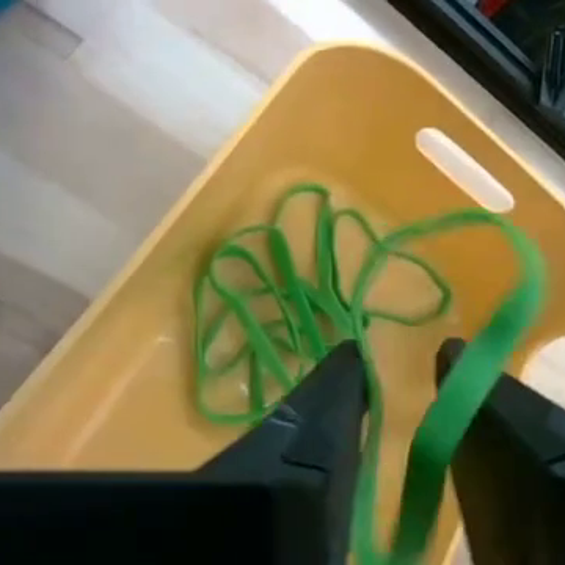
How far forward is the yellow basket seen at column 99, row 415, measured from the fingertips along where the gripper points?
(a) 2.1 inches (b) 1.3 inches (c) 3.4 inches
a

Which way should I jog the tool to line it up with the yellow basket seen at column 99, row 415, left or right?
(a) right (b) left
b

